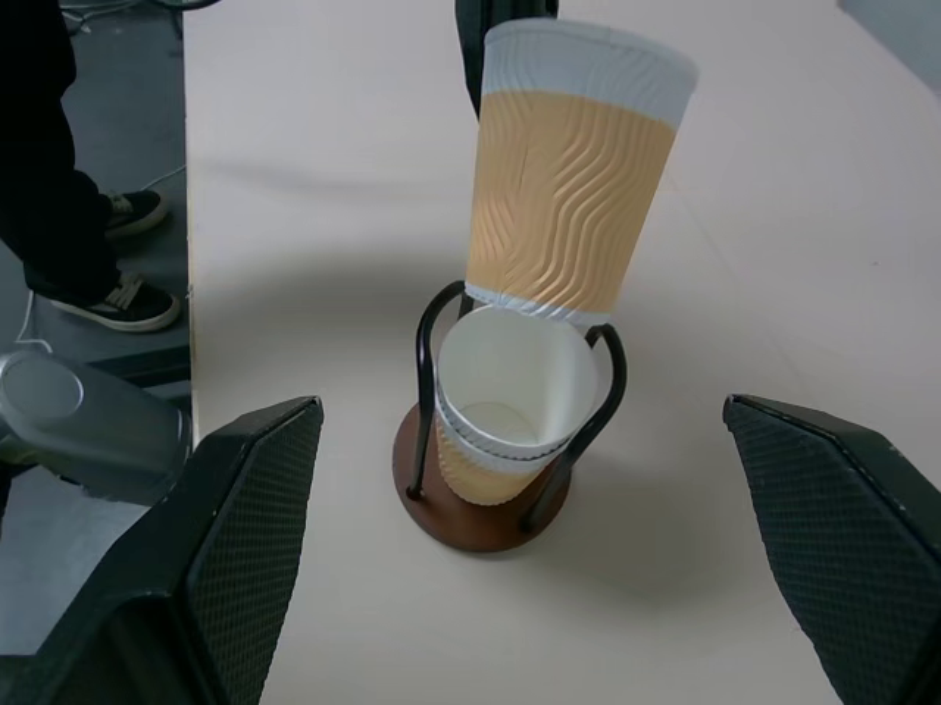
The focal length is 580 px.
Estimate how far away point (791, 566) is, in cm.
8.3
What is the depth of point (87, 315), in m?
1.222
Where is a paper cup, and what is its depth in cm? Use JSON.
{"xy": [582, 106], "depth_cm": 17.3}
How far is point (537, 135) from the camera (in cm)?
18.2
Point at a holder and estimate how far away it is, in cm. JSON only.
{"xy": [462, 525], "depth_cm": 31.3}
